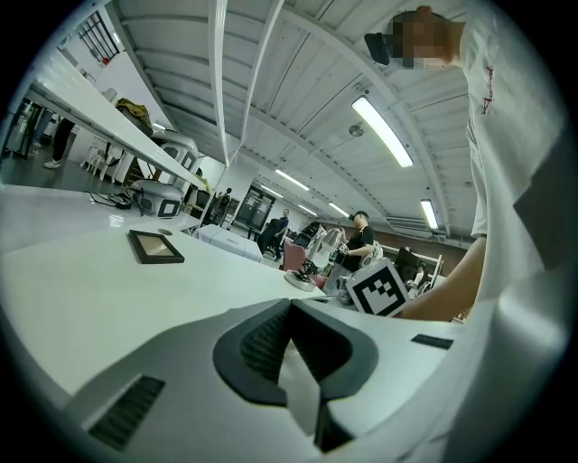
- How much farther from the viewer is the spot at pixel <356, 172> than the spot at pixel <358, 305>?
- ~274 centimetres.
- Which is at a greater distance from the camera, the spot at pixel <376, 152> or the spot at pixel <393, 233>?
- The spot at pixel <393, 233>.
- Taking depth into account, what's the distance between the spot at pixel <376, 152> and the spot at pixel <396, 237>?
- ~329 centimetres.
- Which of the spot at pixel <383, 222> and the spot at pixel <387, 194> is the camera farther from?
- The spot at pixel <383, 222>.
